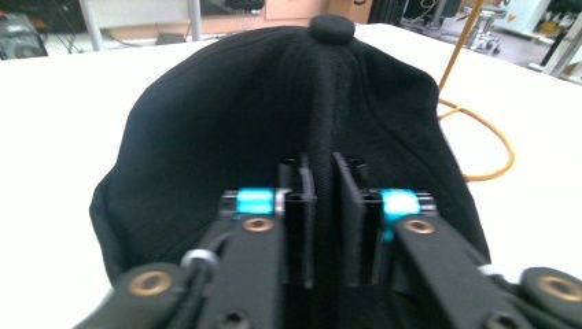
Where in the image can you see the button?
(331, 26)

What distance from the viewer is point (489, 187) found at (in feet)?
0.726

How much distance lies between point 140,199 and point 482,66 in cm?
53.3

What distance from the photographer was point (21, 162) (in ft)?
0.621

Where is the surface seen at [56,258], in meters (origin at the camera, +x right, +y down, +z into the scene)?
(-0.112, 0.046, 0.141)

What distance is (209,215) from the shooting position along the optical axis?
130 mm

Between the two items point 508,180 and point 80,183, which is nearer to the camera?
point 80,183

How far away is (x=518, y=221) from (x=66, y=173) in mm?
292

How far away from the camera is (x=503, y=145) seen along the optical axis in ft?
0.886

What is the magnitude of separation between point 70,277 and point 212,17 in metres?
2.704

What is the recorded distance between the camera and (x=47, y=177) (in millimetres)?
182

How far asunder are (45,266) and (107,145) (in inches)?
3.80

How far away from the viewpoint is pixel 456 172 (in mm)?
115

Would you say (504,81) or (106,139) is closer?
(106,139)

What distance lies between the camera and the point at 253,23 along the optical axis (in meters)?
2.724

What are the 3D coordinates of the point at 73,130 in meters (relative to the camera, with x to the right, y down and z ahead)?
(-0.162, -0.024, 0.221)

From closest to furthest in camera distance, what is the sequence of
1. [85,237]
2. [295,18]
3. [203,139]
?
[203,139]
[85,237]
[295,18]

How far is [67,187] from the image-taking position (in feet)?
0.582
